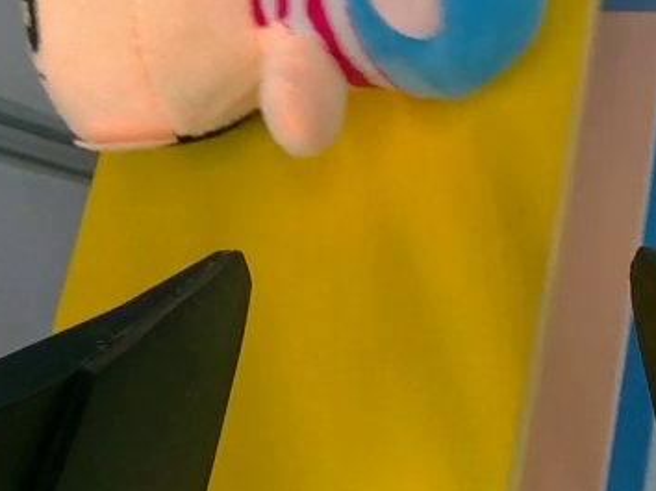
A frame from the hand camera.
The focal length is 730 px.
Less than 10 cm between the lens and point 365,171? no
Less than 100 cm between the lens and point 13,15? yes
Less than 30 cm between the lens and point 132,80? yes
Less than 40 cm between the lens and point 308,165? yes
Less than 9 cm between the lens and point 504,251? no
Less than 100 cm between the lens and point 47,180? yes
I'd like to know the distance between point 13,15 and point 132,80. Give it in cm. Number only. 27.4
